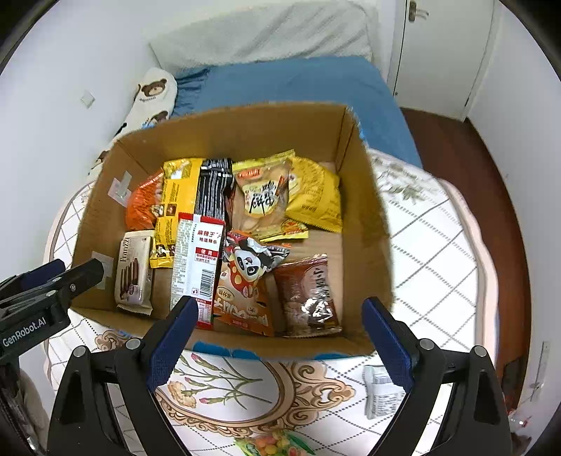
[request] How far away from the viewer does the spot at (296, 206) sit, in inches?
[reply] Roughly 9.3 inches.
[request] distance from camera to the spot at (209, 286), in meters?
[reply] The spot at (209, 286) sits about 0.235 meters away.
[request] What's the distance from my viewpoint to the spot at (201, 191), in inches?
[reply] The depth is 10.2 inches.
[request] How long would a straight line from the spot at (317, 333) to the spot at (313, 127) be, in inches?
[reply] That's roughly 9.2 inches.
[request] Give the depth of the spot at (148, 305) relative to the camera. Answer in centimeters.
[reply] Depth: 23.9 centimeters.
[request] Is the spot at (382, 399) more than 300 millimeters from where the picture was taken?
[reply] no
